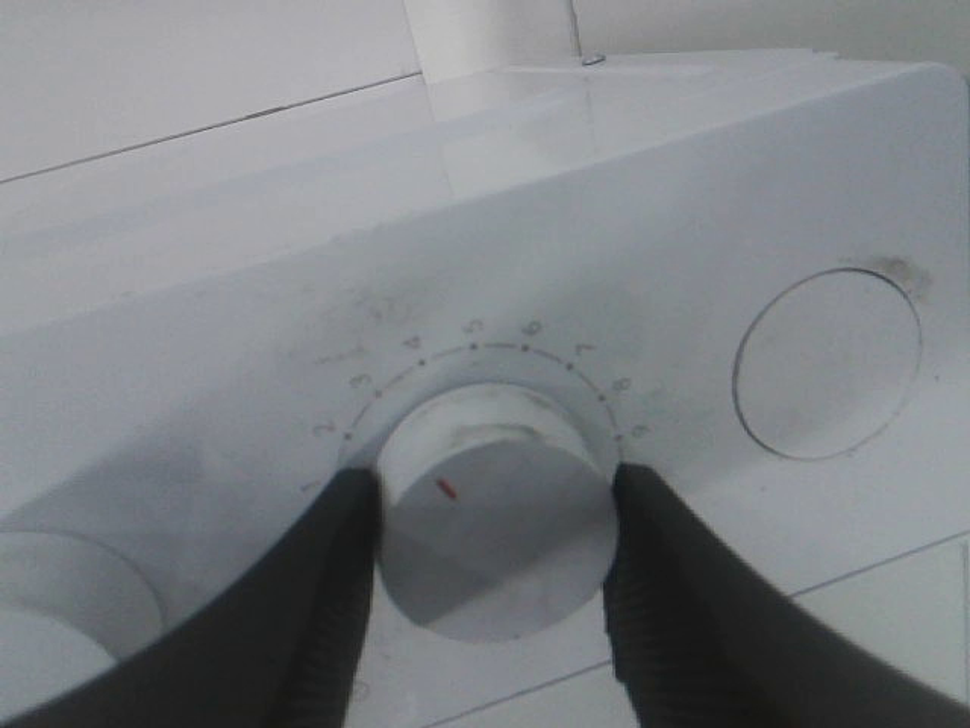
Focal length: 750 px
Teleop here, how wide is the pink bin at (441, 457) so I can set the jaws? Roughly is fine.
This image doesn't seem to have a pink bin in it.

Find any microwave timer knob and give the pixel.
(485, 554)

